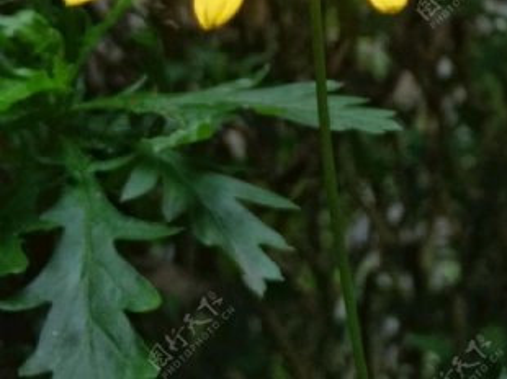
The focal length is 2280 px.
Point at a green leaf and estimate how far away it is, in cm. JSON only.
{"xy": [254, 102], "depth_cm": 26.8}
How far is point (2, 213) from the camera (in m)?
0.261
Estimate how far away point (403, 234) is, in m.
0.374
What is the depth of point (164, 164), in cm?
26.7
